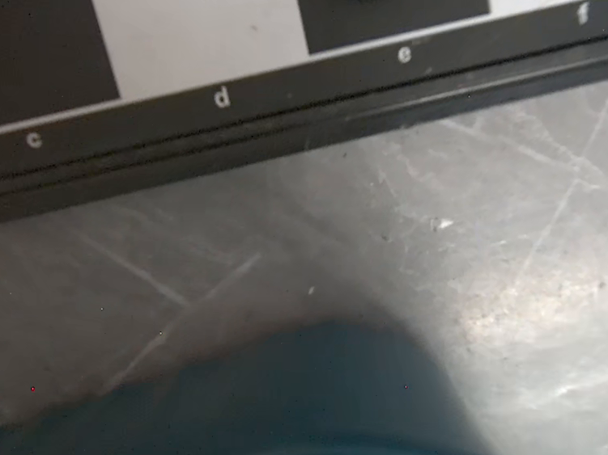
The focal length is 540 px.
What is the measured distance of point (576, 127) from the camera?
0.123 meters

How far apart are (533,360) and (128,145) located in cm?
10.9

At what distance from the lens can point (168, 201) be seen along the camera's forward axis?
131 millimetres

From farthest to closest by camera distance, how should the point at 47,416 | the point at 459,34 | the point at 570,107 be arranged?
the point at 47,416, the point at 570,107, the point at 459,34

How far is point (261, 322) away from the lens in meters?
0.138

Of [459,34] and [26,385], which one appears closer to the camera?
[459,34]

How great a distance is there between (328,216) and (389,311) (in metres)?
0.028

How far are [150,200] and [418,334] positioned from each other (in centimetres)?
7.2

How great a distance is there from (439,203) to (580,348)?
54mm

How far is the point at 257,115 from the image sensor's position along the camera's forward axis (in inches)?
4.15

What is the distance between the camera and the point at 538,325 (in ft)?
0.445

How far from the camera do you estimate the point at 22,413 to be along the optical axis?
14.6cm

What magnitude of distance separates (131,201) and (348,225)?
5.0 cm

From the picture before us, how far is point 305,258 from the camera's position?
0.438 feet

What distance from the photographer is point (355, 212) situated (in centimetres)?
13.0

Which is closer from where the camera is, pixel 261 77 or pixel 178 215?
pixel 261 77

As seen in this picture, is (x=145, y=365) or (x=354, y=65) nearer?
(x=354, y=65)

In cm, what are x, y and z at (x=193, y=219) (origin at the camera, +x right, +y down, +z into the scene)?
(-2.5, -0.2, 13.2)

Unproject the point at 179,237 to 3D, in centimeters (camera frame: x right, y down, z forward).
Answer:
(-2.9, 0.2, 13.3)

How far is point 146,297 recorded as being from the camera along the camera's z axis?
0.450 feet

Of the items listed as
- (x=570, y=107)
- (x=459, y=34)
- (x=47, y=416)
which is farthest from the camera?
(x=47, y=416)

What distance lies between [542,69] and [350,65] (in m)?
0.037

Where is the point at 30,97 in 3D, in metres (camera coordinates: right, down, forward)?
(-0.049, -0.023, 0.106)
